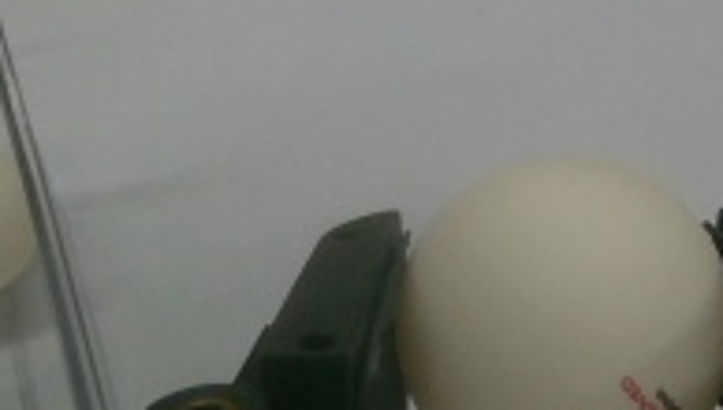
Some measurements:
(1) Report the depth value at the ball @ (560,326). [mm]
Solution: 67 mm
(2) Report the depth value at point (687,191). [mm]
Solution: 248 mm
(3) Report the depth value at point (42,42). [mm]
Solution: 267 mm
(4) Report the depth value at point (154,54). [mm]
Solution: 269 mm
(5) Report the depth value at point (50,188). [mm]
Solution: 236 mm
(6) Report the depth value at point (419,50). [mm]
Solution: 279 mm
